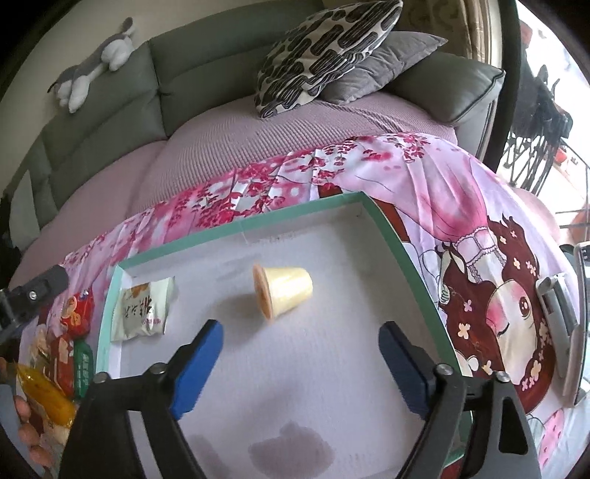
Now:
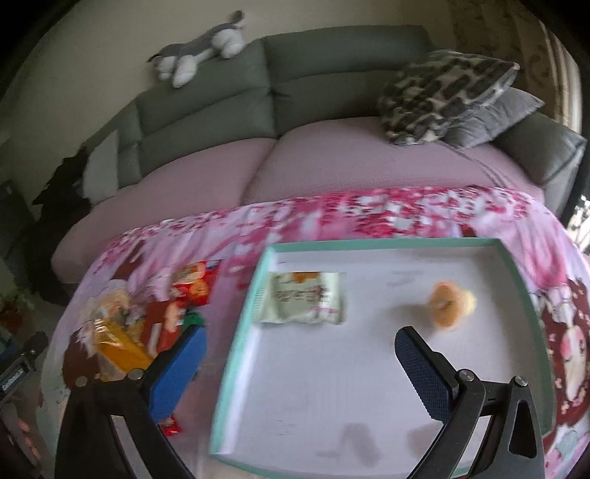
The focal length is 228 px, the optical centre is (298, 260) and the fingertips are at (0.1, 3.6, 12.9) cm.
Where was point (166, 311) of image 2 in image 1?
[58, 345]
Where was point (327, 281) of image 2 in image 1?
[153, 291]
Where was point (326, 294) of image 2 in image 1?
[150, 305]
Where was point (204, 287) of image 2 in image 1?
[77, 317]
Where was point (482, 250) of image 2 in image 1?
[344, 211]
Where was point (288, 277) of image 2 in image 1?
[129, 293]
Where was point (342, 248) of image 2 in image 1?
[176, 249]
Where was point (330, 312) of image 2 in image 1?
[154, 323]
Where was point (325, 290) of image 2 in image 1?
[151, 301]
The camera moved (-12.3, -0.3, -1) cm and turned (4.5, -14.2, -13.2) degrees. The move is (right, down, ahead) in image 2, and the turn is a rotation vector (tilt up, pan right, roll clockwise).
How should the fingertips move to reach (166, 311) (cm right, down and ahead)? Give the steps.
In image 1: (58, 345)
Lens distortion: too large to triangulate
Depth ≈ 20.9 cm
Right of the camera ≈ -14.1 cm
Down from the camera ≈ 5.5 cm
From the fingertips = (right, down, depth) - fingertips = (-14.1, 5.5, 20.9) - (0.1, 3.6, 12.9) = (-14.2, 1.9, 8.0) cm
Would the fingertips close on that exact spot? no
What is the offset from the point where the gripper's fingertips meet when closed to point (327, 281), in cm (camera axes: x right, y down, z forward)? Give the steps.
In image 1: (153, 291)
Lens distortion: too large to triangulate
Depth ≈ 22.2 cm
Right of the camera = (x - centre x) * depth / focal length = (327 - 298) * 22.2 / 228 = 2.8 cm
Down from the camera = (y - centre y) * depth / focal length = (281 - 260) * 22.2 / 228 = 2.0 cm
From the fingertips = (right, down, depth) - fingertips = (2.8, 2.0, 22.2) - (0.1, 3.6, 12.9) = (2.7, -1.6, 9.3) cm
Would the fingertips close on that exact spot? no
